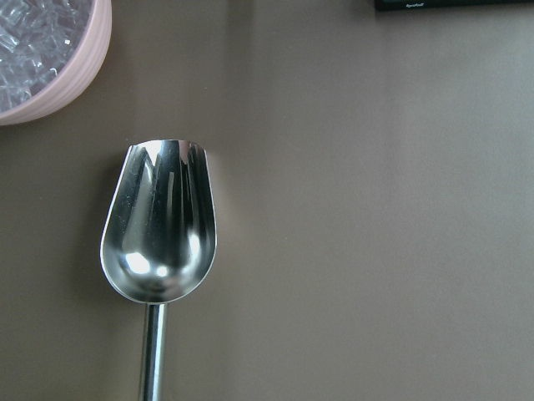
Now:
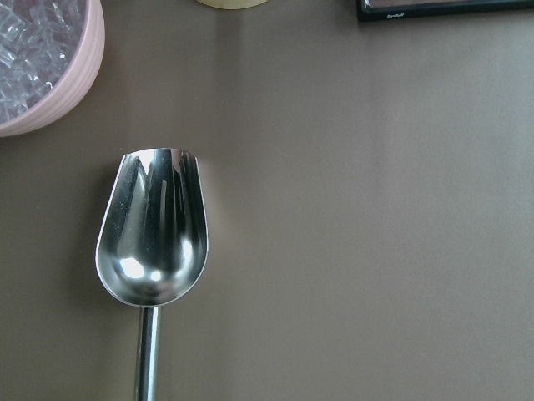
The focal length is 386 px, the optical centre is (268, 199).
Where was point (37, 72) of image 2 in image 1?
[41, 58]
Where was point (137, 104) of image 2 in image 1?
[144, 93]
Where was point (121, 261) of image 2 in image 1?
[126, 255]
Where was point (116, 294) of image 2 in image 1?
[121, 290]
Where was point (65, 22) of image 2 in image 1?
[70, 6]
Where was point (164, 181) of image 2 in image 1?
[172, 174]
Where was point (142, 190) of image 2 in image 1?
[149, 182]
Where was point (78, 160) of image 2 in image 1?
[82, 151]
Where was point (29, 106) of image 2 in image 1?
[33, 94]
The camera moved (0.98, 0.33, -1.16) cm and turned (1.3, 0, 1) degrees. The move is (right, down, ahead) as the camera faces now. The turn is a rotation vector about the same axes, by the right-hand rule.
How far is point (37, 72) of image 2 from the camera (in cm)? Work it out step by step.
Match in image 1: (41, 58)
Lens distortion: small
Corrected for the turn = (41, 58) rotated by (-1.3, 0, -1) degrees = (40, 72)
Disparity in x = 40 - 37 = 3 px, too small to triangulate
Estimated depth ≈ 33.1 cm
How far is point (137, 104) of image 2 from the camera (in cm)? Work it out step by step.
Match in image 1: (144, 93)
Lens distortion: small
Corrected for the turn = (144, 93) rotated by (-1.3, 0, -1) degrees = (143, 105)
Disparity in x = 143 - 137 = 6 px, too small to triangulate
Estimated depth ≈ 38.0 cm
